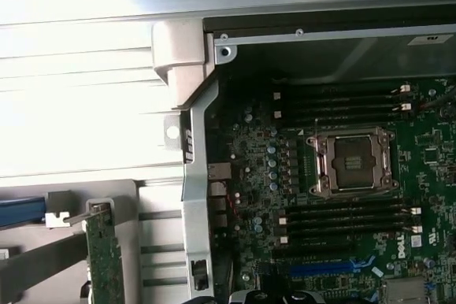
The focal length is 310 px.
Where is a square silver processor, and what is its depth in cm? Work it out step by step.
Position in the image: (352, 157)
Edge pixels: (317, 165), (390, 159)
Size in pixels = sqrt((390 - 317)^2 + (165 - 159)^2) = 73 px
Real size: about 8.4 cm
Depth = focal length * real size / size in pixels = 310 * 8.4 / 73 = 35.7 cm
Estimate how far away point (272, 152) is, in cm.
34.6
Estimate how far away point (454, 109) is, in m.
0.351
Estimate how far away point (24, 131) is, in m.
0.368
